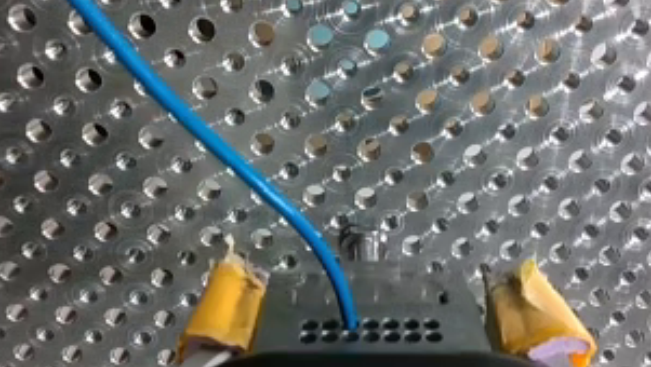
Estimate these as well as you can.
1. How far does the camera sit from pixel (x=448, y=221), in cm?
26 cm.
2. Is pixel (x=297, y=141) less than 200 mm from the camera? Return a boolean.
False
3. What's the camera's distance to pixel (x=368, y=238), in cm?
26 cm.
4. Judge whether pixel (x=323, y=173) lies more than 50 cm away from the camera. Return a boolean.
False
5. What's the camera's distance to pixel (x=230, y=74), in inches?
9 in.
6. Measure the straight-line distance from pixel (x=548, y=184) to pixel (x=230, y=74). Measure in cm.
13 cm.
